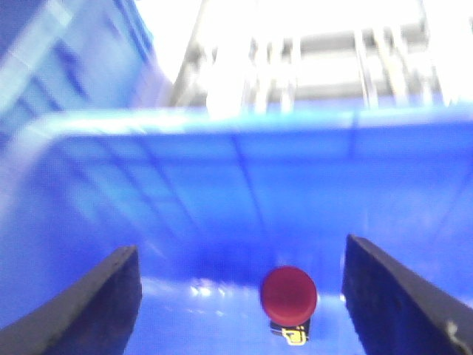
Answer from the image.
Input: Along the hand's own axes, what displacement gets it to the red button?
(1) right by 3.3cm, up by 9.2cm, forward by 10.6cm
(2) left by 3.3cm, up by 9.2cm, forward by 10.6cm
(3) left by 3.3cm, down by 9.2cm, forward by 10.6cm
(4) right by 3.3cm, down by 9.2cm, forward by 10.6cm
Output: (4) right by 3.3cm, down by 9.2cm, forward by 10.6cm
